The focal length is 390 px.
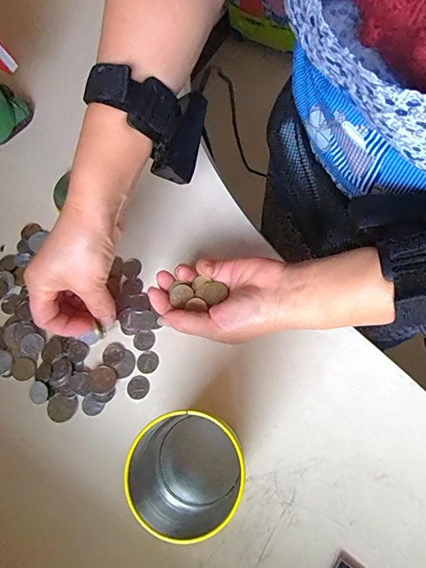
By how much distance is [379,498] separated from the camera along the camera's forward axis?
0.30 m

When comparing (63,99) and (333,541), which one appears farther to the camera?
(63,99)

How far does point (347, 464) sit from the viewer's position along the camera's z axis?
1.021 feet

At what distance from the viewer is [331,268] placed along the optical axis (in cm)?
27.3

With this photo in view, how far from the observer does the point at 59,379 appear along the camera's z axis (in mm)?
337

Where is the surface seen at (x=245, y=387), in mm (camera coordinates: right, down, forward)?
(28, 87, 331)

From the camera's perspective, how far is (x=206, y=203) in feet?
1.29

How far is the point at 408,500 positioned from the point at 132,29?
0.39m

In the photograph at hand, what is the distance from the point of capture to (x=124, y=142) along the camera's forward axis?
0.888 ft

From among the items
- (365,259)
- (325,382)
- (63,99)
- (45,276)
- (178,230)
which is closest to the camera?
(365,259)

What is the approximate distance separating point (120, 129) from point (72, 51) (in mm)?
299

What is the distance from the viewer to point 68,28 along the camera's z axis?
50.5 centimetres

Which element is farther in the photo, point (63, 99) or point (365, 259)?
point (63, 99)

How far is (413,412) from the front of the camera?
1.054 ft

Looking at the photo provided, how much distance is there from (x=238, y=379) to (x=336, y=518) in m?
0.13

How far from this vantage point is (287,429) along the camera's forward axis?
320 millimetres

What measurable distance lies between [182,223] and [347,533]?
0.30 metres

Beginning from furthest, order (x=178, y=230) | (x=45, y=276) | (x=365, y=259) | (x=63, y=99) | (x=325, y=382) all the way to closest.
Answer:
(x=63, y=99) > (x=178, y=230) > (x=325, y=382) > (x=45, y=276) > (x=365, y=259)

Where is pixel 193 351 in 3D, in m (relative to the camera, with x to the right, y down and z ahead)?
(-0.017, 0.060, 0.344)

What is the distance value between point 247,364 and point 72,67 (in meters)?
0.40

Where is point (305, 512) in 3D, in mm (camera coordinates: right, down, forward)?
(70, 174, 298)

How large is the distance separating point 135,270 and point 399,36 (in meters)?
0.27
